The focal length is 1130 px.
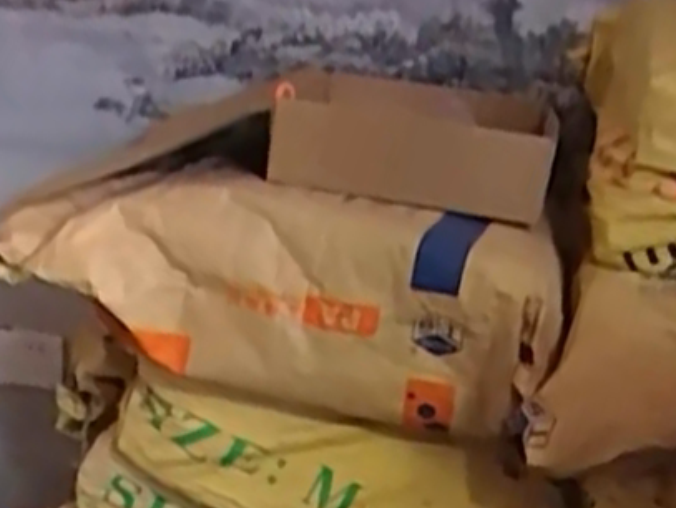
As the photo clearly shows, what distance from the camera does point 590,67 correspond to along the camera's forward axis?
56.79 inches

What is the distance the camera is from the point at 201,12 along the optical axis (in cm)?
157.6

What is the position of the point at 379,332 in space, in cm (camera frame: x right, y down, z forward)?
(3.8, 7.3, 104.2)

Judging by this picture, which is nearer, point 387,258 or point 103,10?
point 387,258

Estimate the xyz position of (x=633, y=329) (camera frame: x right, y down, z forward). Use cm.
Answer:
(26.2, 6.7, 101.7)

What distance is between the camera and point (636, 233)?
1054mm

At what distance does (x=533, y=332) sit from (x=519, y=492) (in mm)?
194

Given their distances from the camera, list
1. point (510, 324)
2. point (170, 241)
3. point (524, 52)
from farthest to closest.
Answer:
point (524, 52)
point (170, 241)
point (510, 324)

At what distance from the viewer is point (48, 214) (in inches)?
46.24

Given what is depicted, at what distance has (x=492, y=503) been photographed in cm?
108.5

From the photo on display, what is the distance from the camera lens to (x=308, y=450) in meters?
1.100

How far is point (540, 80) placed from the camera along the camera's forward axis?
4.847ft

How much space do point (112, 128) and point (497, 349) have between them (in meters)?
0.828

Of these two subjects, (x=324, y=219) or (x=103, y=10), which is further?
(x=103, y=10)

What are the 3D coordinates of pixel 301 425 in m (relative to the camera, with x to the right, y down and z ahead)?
(-0.036, 0.170, 1.111)

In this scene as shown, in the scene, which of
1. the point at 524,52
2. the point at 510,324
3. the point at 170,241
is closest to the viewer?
the point at 510,324

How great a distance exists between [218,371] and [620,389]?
0.385 metres

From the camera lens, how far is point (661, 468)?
1.018 metres

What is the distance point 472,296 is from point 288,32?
26.95 inches

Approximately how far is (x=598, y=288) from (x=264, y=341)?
1.045 feet

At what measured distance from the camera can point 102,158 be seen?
5.328 feet
